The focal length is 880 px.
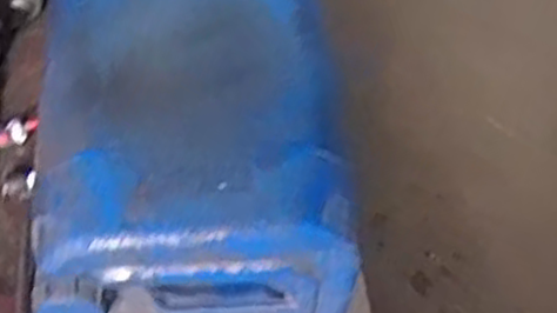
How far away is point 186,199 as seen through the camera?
0.720 m

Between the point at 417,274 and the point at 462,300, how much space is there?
0.084 metres

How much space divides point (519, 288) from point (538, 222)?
0.117 meters

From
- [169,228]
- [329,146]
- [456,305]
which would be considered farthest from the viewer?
[456,305]

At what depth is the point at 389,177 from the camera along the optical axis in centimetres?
152.8

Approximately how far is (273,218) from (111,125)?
0.169m

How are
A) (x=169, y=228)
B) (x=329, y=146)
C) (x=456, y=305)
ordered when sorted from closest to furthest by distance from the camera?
(x=169, y=228), (x=329, y=146), (x=456, y=305)

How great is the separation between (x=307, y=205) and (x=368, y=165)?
790 mm

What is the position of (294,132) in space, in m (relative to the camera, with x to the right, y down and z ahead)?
(0.014, -0.021, 0.778)

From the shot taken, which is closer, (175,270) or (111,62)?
(175,270)

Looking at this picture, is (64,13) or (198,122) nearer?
(198,122)

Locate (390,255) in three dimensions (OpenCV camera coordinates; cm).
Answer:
(18.6, 16.6, 150.1)

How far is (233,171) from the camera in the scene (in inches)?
29.16

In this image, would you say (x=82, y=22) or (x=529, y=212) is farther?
(x=529, y=212)

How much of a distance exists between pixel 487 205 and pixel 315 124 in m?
0.820

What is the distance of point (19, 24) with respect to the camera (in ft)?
3.558

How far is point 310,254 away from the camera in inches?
29.01

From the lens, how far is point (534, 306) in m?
1.509

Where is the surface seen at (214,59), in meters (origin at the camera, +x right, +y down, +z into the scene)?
(-0.060, -0.091, 0.821)

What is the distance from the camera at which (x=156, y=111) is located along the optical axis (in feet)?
2.562

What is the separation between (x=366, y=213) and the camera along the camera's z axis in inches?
59.33

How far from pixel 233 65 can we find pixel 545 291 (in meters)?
0.907

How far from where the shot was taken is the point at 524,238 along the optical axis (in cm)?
153.6
